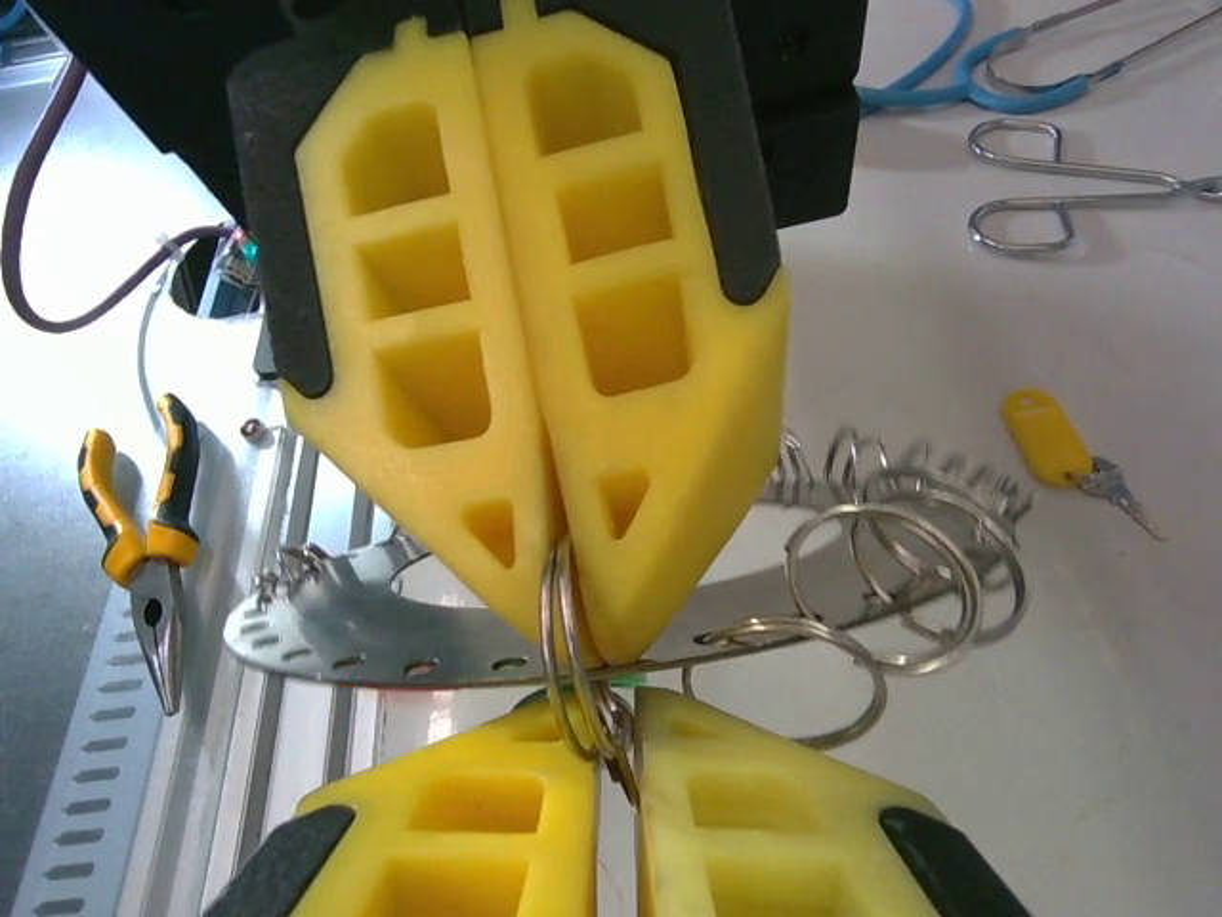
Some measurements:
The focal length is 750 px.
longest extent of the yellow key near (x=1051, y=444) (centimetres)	5
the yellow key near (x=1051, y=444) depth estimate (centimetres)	29
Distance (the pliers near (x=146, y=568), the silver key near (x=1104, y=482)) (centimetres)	39
